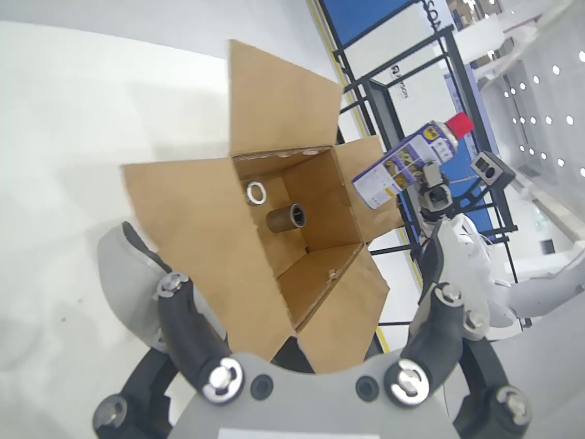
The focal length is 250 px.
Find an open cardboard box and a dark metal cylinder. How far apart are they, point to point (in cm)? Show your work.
Open cardboard box: at (206, 226), depth ≈ 23.2 cm
Dark metal cylinder: at (288, 217), depth ≈ 50.0 cm
Gap in the image plane ≈ 4.8 cm
Depth gap = 50.0 − 23.2 = 26.8 cm
Straight-line distance = √(gap in the image plane² + depth gap²) = √(4.8² + 26.8²) = 27.2 cm
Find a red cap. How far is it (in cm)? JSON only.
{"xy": [460, 125], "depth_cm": 34.9}
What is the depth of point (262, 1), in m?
1.977
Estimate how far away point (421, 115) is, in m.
2.842
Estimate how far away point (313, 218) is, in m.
0.599
